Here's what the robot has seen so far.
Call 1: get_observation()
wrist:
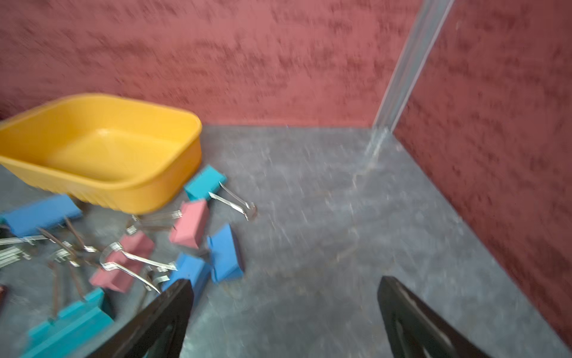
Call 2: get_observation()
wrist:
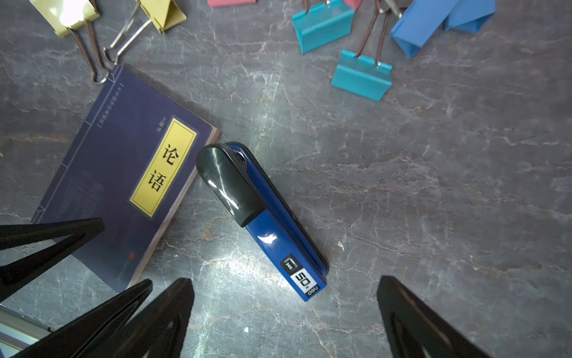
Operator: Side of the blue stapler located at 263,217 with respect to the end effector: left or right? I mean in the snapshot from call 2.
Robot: left
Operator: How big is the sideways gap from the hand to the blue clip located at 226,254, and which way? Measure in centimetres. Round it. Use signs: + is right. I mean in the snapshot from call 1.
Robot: -6
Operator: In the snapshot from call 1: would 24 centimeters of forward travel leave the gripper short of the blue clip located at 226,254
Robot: no
